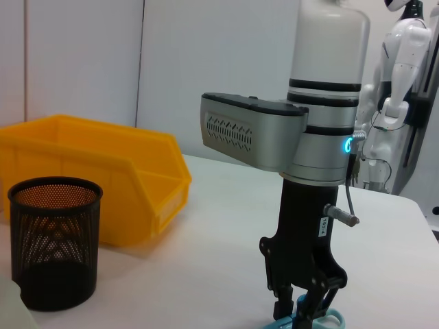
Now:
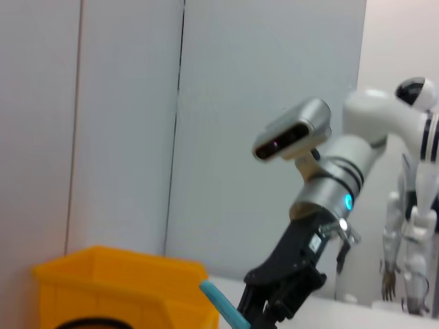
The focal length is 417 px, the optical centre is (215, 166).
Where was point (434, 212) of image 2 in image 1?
[406, 103]
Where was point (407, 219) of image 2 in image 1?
[379, 110]
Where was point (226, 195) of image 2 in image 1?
[199, 71]
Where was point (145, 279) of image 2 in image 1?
[114, 149]
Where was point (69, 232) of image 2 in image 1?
[28, 96]
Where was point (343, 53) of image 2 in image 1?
out of view
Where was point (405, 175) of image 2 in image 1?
[382, 65]
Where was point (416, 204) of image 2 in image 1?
[389, 95]
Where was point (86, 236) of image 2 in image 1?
[47, 103]
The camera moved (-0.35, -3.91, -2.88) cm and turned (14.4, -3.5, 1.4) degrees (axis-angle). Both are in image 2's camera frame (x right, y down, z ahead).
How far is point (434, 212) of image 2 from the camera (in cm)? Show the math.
In image 1: (406, 103)
Lens distortion: small
With the camera's turn undone = (406, 103) rotated by (-14.4, 3.5, -1.4) degrees = (436, 203)
Disparity in y = 203 − 212 = -9 px, too small to triangulate
Depth ≈ 181.0 cm
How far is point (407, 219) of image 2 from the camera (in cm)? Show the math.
In image 1: (379, 110)
Lens distortion: small
With the camera's turn undone = (379, 110) rotated by (-14.4, 3.5, -1.4) degrees = (409, 211)
Disparity in y = 211 − 219 = -8 px, too small to triangulate
Depth ≈ 193.7 cm
